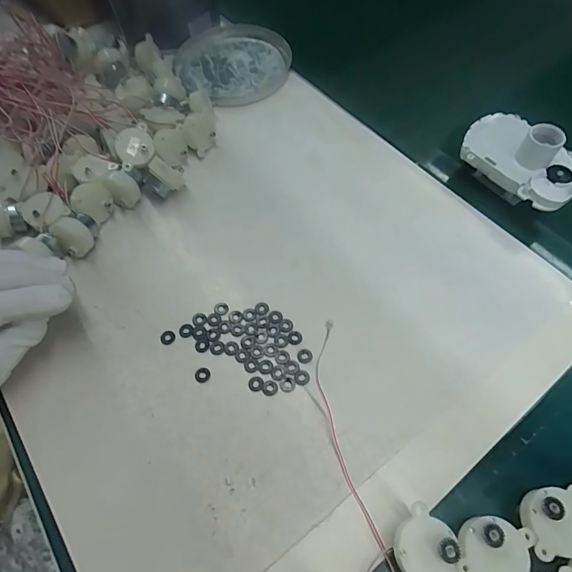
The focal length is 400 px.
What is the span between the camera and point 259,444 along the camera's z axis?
25.9cm

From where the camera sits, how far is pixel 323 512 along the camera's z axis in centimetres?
23.8

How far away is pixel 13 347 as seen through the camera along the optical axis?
0.834 feet

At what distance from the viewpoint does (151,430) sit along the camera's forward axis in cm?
26.3

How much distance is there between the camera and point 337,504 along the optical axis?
0.787 ft

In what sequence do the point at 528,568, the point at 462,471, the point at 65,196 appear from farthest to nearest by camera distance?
the point at 65,196 → the point at 462,471 → the point at 528,568

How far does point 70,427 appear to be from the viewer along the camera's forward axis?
265mm

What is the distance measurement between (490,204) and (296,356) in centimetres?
24.6

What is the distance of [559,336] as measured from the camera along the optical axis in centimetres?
28.6

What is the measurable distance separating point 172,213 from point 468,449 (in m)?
0.299

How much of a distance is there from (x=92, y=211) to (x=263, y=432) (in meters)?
0.228

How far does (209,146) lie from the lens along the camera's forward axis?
0.383 metres

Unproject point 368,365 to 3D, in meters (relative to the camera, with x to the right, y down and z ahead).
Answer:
(0.058, 0.056, 0.283)

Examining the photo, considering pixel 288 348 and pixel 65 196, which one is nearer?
pixel 288 348

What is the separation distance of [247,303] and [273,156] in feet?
0.545

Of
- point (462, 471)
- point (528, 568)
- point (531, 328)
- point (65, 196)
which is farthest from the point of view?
point (65, 196)

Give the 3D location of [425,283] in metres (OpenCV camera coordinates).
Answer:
(0.110, -0.002, 0.315)

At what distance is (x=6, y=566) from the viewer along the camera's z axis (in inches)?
9.50

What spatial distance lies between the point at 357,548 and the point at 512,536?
0.269 ft

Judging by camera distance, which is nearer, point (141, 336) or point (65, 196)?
point (141, 336)

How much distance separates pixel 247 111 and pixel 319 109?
7.7 cm

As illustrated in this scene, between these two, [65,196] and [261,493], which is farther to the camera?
[65,196]

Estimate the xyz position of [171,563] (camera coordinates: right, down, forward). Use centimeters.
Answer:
(-6.5, 15.8, 22.8)
